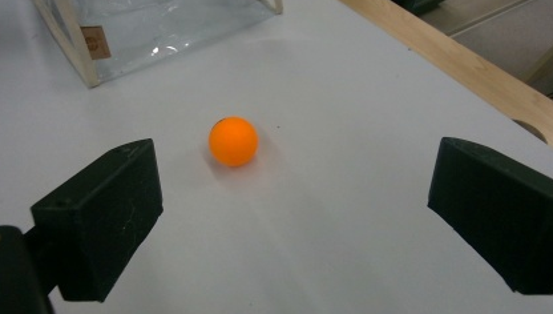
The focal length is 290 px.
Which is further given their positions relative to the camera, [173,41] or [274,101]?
[173,41]

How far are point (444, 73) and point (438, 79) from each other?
0.047 ft

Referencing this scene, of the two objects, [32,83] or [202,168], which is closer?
[202,168]

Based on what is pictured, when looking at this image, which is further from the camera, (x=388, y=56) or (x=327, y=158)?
(x=388, y=56)

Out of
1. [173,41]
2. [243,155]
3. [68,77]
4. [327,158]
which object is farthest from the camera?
[173,41]

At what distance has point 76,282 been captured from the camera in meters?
0.060

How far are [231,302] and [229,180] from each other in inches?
3.60

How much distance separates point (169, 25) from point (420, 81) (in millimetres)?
306

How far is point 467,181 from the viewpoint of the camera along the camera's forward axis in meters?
0.078

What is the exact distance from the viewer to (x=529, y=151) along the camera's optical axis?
26.4cm

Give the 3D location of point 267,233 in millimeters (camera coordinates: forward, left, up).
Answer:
(212, 6, -56)

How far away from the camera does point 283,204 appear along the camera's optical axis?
226 mm

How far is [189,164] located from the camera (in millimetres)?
244

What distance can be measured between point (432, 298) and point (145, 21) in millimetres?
416

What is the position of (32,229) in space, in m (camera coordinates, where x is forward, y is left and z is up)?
(0.057, 0.049, -0.014)

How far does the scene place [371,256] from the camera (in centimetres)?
20.5

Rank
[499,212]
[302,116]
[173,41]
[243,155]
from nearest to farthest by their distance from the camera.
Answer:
[499,212] → [243,155] → [302,116] → [173,41]

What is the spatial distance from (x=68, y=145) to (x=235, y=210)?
16.3 cm

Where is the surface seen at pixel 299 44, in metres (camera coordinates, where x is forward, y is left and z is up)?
(0.344, -0.028, 0.134)

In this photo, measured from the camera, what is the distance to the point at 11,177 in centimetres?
23.2

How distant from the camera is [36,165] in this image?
9.39 inches

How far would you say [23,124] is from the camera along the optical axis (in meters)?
0.262
